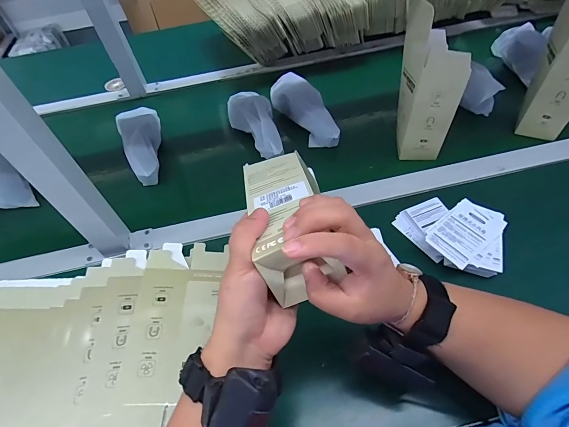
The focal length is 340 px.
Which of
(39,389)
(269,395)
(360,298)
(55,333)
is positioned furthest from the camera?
(55,333)

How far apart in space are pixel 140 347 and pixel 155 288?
74mm

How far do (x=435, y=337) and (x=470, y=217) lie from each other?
0.234 metres

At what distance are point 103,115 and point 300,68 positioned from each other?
0.475 metres

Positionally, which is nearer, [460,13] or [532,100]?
[532,100]

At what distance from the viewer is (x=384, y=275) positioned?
0.835 feet

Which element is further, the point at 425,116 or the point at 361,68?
the point at 361,68

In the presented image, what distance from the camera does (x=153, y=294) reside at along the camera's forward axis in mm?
438

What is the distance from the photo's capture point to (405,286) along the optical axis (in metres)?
0.283

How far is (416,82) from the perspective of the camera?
48.0 cm

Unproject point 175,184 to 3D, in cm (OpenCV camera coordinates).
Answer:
(-21.2, -5.7, 66.0)

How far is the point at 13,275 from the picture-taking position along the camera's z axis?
1.531ft

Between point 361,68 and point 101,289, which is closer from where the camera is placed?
point 101,289

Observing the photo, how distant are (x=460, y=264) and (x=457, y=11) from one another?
0.713 m

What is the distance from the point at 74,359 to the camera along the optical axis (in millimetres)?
380

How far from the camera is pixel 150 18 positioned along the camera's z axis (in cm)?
190.5

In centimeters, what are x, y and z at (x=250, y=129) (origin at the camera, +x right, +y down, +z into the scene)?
(-6.1, -15.1, 60.9)

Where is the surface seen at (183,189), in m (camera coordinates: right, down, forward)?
(-0.198, -0.047, 0.668)

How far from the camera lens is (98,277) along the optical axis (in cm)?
44.7

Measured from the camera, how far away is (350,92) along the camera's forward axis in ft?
2.777

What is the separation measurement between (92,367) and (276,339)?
0.809 ft

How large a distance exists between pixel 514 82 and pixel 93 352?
0.860 meters

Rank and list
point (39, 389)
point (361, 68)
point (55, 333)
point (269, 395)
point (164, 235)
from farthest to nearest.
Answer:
point (361, 68), point (164, 235), point (55, 333), point (39, 389), point (269, 395)
